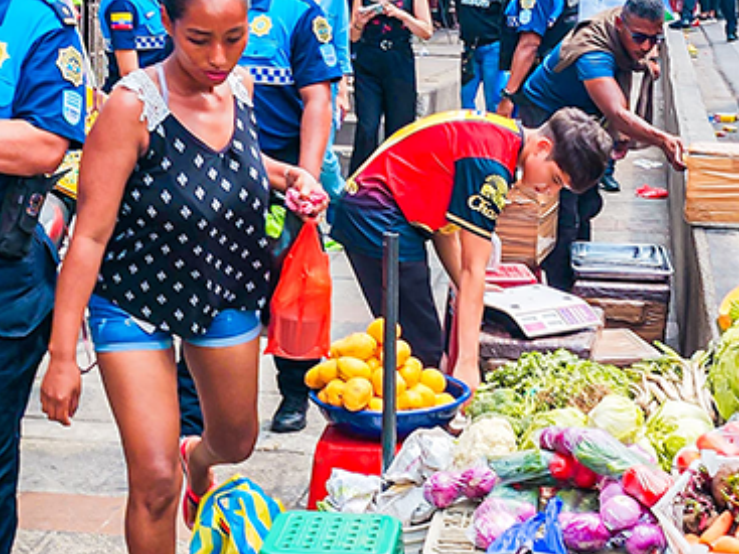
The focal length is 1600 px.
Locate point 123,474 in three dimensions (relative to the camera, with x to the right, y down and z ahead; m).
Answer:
(-1.04, 0.84, 6.78)

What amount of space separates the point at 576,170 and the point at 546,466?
213 cm

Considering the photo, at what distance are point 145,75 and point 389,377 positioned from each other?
1.49 meters

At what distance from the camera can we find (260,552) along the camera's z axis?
4318 millimetres

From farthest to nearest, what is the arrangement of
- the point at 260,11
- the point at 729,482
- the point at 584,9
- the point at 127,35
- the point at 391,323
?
the point at 584,9 > the point at 127,35 > the point at 260,11 > the point at 391,323 > the point at 729,482

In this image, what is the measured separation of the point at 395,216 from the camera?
245 inches

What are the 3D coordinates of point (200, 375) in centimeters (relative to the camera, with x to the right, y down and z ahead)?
(-53, 31, 501)

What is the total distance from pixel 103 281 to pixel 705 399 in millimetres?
2326

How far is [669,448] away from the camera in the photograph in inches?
207

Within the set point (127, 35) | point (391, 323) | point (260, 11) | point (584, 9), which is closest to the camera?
point (391, 323)

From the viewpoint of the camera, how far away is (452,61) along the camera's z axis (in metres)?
20.8

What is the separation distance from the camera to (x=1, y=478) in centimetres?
464

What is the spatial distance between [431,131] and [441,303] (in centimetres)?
426

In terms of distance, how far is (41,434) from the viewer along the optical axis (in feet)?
24.0

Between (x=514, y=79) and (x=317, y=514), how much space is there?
637 cm

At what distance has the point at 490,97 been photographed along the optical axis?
1329 centimetres

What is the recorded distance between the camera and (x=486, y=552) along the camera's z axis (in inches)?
177

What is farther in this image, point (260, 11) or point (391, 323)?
point (260, 11)

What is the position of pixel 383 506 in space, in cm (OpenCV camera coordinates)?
(5, 75, 519)

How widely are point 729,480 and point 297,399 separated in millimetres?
3448

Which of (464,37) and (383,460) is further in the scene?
(464,37)

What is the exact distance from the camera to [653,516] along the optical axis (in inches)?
179

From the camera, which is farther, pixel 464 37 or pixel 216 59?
pixel 464 37
